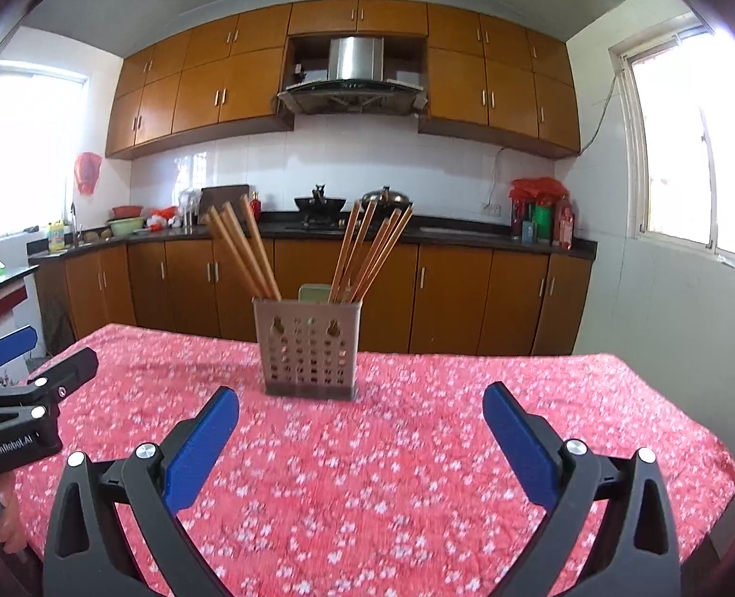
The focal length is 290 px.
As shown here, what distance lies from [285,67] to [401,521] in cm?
217.0

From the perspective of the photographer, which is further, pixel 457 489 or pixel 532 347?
pixel 532 347

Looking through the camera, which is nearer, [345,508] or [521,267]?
[345,508]

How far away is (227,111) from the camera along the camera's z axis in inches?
57.90

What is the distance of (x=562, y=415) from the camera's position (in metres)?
0.35

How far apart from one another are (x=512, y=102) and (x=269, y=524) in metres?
2.18

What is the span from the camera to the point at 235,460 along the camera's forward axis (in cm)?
25.9

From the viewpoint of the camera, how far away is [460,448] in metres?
0.30

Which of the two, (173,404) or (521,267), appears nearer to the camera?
(173,404)

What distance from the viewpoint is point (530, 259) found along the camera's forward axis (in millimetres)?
1500

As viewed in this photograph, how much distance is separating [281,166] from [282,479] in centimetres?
212.3

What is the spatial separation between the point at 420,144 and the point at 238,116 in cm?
126.4

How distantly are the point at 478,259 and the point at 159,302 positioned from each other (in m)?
2.03

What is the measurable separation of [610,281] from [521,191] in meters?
0.89

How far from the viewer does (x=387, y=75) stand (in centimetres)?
171.9

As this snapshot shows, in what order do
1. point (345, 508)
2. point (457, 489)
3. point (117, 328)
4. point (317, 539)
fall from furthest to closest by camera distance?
point (117, 328)
point (457, 489)
point (345, 508)
point (317, 539)

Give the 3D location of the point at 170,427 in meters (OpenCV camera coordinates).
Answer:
(-0.247, 0.161, 0.284)

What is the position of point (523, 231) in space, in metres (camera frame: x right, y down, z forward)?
(1.068, -0.455, 1.774)

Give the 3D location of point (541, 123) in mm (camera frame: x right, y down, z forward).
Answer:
(1164, -1168, 1455)

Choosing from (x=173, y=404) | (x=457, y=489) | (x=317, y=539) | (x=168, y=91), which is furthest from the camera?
(x=168, y=91)

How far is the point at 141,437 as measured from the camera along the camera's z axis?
0.25 m

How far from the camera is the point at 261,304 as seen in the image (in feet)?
1.12

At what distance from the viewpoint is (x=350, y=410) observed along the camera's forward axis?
37.0 cm
